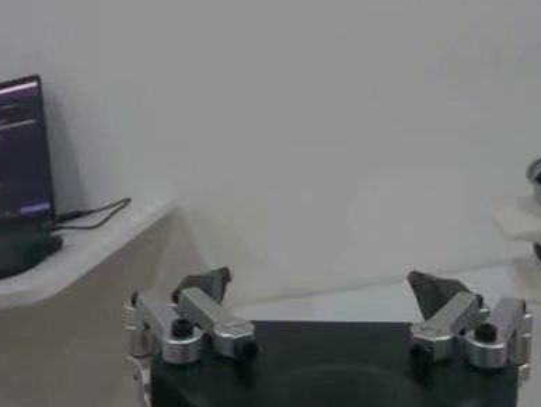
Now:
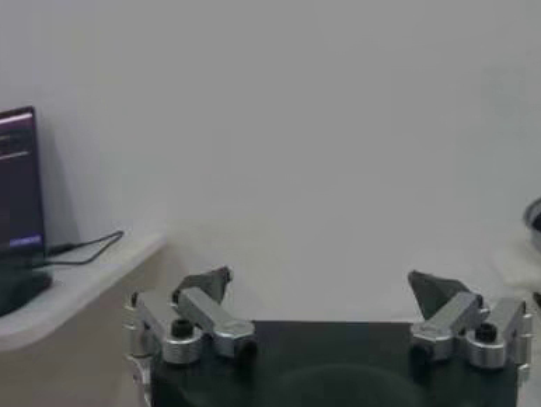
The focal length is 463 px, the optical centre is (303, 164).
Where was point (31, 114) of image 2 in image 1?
[37, 82]
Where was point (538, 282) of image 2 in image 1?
[540, 234]
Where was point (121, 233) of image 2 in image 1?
[128, 200]
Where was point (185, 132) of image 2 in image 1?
[190, 99]
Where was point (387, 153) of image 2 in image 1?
[392, 118]
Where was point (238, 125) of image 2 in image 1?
[243, 92]
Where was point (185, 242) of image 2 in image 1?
[192, 208]
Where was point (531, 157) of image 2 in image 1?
[536, 122]
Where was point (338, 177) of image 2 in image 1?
[343, 143]
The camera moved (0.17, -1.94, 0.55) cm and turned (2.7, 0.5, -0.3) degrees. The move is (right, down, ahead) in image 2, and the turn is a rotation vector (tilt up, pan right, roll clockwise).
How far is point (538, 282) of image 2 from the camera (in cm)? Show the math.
In image 1: (540, 234)
Lens distortion: small
With the camera's turn undone = (540, 234) rotated by (-2.7, -0.5, 0.3) degrees = (536, 257)
Disparity in y = 257 - 282 = -25 px
Pixels from centre = 257 - 164 = 93 px
Depth = (focal length * move down - pixels from centre * move ahead) / disparity = (463 * (-1.94) - 93 * 0.55) / (-25) = (-898.22 - 51.15) / (-25) = -949.37 / (-25) = 38.0 cm
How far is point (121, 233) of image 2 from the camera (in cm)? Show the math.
In image 1: (128, 200)
Lens distortion: small
With the camera's turn undone = (128, 200) rotated by (-2.7, -0.5, 0.3) degrees = (122, 221)
Disparity in y = 221 - 233 = -12 px
Pixels from centre = 221 - 164 = 57 px
Depth = (focal length * move down - pixels from centre * move ahead) / disparity = (463 * (-1.94) - 57 * 0.55) / (-12) = (-898.22 - 31.35) / (-12) = -929.57 / (-12) = 77.5 cm
